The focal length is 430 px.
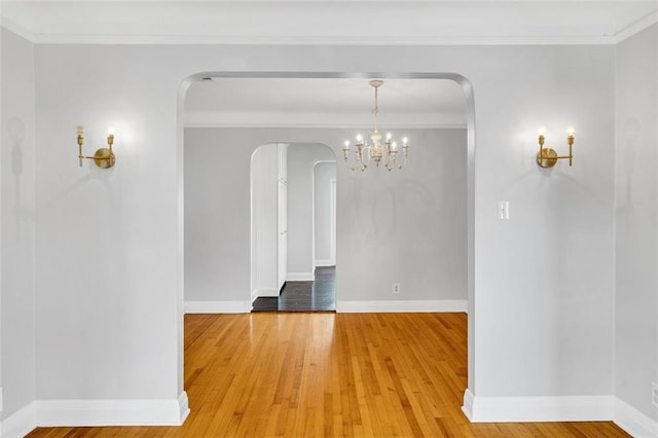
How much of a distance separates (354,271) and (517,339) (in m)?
3.04

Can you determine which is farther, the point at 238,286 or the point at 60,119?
the point at 238,286

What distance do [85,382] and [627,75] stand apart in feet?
13.3

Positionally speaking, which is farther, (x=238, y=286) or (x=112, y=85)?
(x=238, y=286)

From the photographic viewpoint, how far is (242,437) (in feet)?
8.61

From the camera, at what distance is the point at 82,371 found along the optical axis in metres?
2.80

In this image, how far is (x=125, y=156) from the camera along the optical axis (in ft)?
9.25

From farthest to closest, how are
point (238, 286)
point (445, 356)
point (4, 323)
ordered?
1. point (238, 286)
2. point (445, 356)
3. point (4, 323)

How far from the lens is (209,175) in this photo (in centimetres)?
576

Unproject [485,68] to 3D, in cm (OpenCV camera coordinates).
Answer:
(105, -101, 286)

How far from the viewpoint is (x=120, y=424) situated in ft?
9.14

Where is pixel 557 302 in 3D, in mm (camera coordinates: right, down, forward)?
(1537, 563, 2873)

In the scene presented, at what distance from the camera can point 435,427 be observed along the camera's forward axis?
2.74 meters

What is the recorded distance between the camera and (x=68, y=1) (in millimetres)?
2572

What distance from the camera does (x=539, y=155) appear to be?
2842 mm

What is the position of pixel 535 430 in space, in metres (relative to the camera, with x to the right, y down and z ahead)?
(1.31, 1.35, 2.72)

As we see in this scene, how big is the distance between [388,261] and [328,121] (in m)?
2.04

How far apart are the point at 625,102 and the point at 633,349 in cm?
158

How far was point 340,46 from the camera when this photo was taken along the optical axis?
2846 millimetres

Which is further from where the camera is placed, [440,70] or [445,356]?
[445,356]

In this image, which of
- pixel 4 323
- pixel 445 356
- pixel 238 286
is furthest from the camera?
pixel 238 286

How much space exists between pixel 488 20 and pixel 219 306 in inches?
182

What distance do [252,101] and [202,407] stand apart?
3.41 metres
